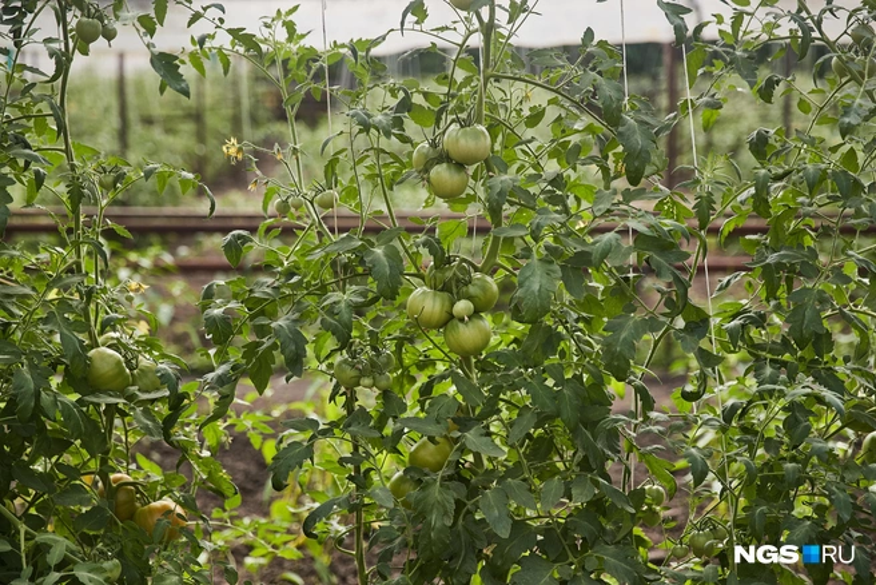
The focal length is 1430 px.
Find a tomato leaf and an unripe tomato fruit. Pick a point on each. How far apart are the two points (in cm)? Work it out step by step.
Tomato leaf: at (636, 147), depth ≈ 185.3 cm
Unripe tomato fruit: at (160, 512), depth ≈ 216.1 cm
Offset across the image ≈ 85.2 cm
Depth offset = 216.1 - 185.3 = 30.8 cm
Distance = sqrt(offset across the image^2 + depth offset^2) = sqrt(85.2^2 + 30.8^2) = 90.6 cm
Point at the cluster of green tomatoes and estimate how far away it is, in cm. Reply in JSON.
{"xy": [456, 307], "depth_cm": 187.5}
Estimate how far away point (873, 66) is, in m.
2.153
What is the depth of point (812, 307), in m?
1.923
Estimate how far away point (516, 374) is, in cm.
194.9
